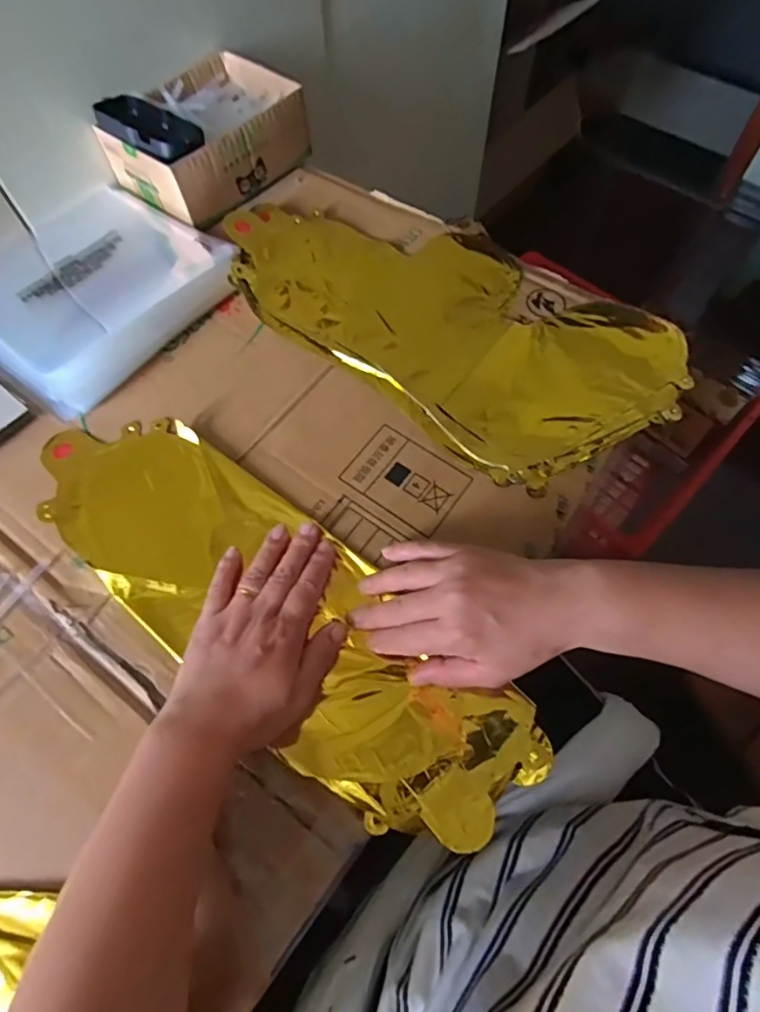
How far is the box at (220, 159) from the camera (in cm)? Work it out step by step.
Edge pixels: (127, 191), (301, 85)
Physical size ≈ 22.0 cm
Apparent size = √((301 - 127)² + (191 - 85)²) = 204 px
Focal length ≈ 530 px
Depth = focal length × physical size / apparent size = 530 × 22.0 / 204 = 57.2 cm
